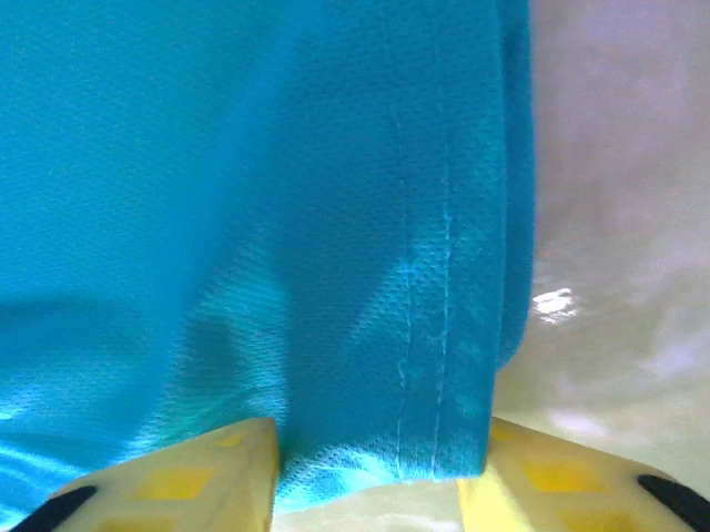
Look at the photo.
<question>which is deeper point (37, 425) or point (548, 121)</question>
<answer>point (37, 425)</answer>
<question>How far back from the lens is point (392, 282), in mm? Digits only.</question>
<answer>82</answer>
<question>What distance is point (375, 184) from the camera at, in mm? Digits only.</question>
<answer>79</answer>
<question>quick q: point (158, 423) farther from cam than point (271, 84)?</question>
<answer>Yes.</answer>
<question>How far does the camera sit from point (194, 303), in mm? Digits only.</question>
<answer>92</answer>
